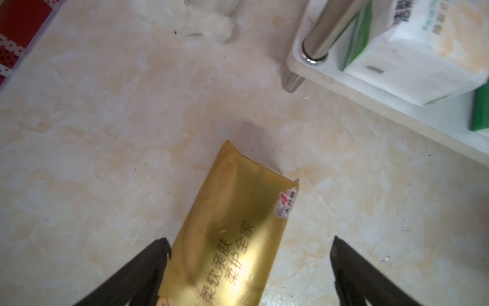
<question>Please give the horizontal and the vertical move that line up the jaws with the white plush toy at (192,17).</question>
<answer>5.5 cm to the left, 12.2 cm up</answer>
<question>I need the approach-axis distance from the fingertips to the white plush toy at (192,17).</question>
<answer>14.9 cm</answer>
